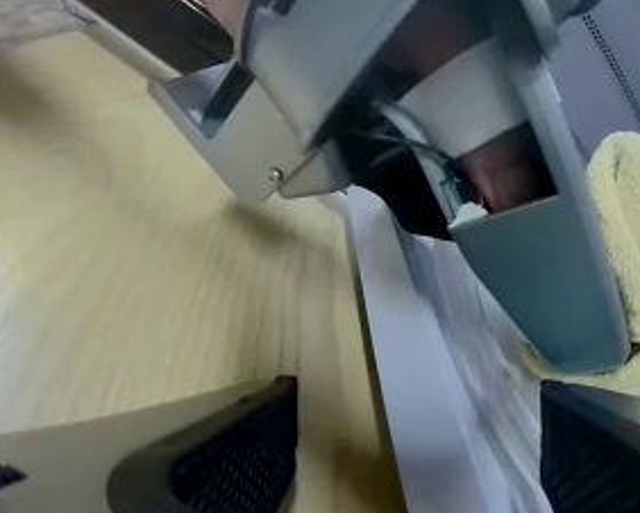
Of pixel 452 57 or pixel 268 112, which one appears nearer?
pixel 452 57

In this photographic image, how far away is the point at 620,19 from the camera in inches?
4.74

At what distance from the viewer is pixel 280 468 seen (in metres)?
0.077

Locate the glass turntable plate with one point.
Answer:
(414, 337)

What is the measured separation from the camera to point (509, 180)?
76 mm

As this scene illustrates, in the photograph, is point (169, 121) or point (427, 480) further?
point (169, 121)

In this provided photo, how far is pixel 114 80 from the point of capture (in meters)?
0.186

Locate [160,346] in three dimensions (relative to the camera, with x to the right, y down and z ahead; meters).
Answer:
(-0.053, 0.030, 0.114)

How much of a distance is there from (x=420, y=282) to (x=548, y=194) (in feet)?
0.237

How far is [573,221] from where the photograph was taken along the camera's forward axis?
67mm

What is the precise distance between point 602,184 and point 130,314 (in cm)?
17.0

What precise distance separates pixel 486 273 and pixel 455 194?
0.083 feet

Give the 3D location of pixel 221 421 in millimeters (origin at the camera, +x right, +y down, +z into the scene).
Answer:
(-18, 29, 60)

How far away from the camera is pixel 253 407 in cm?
6.8

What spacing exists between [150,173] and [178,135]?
43 millimetres

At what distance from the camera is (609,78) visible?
17.0 cm

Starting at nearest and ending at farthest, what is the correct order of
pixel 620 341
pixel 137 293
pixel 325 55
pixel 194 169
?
1. pixel 325 55
2. pixel 620 341
3. pixel 137 293
4. pixel 194 169

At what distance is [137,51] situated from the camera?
0.201 m
